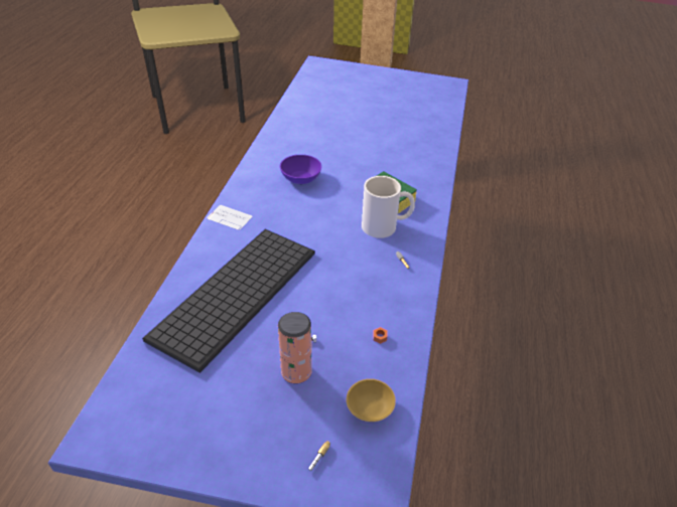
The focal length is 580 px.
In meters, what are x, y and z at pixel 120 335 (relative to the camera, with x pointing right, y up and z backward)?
(-0.730, -0.276, -2.004)

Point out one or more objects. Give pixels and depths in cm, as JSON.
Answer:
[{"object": "can", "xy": [295, 347], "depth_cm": 92.9}, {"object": "bowl", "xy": [300, 168], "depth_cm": 145.7}, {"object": "mug", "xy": [383, 208], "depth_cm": 122.7}, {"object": "card", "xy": [230, 217], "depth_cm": 132.0}]

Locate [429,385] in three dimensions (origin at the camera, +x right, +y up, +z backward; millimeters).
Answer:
(298, -433, -1872)

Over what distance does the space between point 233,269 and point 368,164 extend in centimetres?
49.9

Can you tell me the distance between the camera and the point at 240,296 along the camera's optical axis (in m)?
1.129

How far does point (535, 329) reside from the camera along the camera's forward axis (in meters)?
2.053

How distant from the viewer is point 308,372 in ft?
3.264

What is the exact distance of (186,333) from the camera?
1059 mm

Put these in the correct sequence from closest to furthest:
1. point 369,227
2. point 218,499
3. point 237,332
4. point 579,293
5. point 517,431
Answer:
point 218,499, point 237,332, point 369,227, point 517,431, point 579,293

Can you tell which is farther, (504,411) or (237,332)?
(504,411)

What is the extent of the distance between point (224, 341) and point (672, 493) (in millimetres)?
1407

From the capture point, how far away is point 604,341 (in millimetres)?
2018

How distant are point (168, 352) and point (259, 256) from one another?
279 mm

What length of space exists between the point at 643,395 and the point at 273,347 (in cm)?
141.3

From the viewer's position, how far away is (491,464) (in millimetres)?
1675

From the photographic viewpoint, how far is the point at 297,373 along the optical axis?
978mm

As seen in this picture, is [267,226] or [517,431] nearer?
[267,226]

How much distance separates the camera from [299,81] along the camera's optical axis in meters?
1.811
